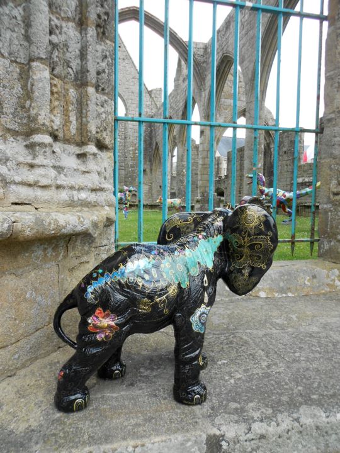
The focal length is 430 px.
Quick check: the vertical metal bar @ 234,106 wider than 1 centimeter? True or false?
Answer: true
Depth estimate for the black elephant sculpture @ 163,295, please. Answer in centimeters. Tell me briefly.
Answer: The z-distance from the camera to the black elephant sculpture @ 163,295 is 131 centimeters.
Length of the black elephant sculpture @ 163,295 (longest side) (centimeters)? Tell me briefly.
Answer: The span of the black elephant sculpture @ 163,295 along its longest direction is 88 centimeters.
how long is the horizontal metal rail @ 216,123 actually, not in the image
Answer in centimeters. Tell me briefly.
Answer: Along its longest axis, the horizontal metal rail @ 216,123 measures 104 centimeters.
